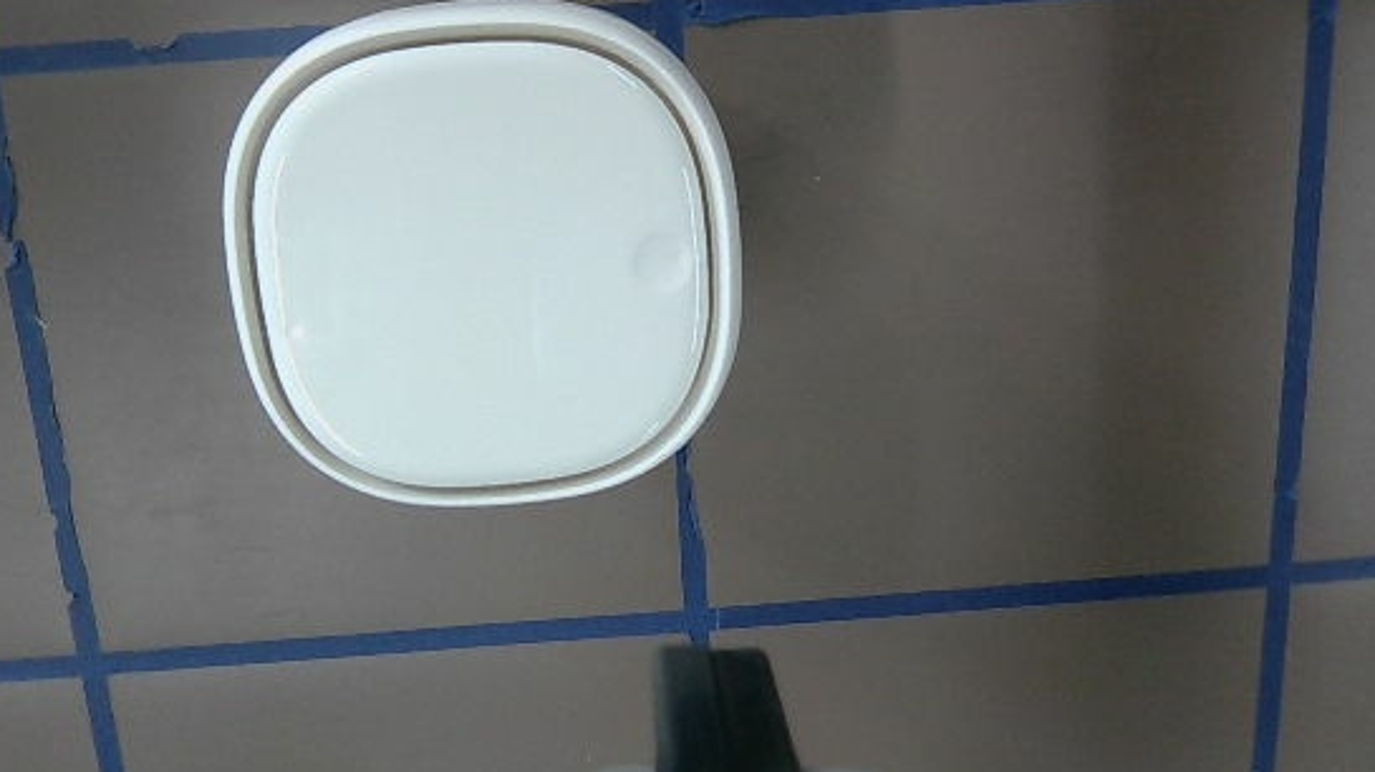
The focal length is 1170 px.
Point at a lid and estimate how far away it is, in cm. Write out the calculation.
Location: (480, 203)
Endpoints: (229, 275), (734, 229)
Span in the image = √((734 − 229)² + (275 − 229)²) = 507 px
True span ≈ 13.0 cm
Distance = focal length × true span / span in the image = 1170 × 13.0 / 507 = 30.0 cm
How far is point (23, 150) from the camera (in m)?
0.422
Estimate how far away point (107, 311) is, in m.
0.438
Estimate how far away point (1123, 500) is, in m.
0.469
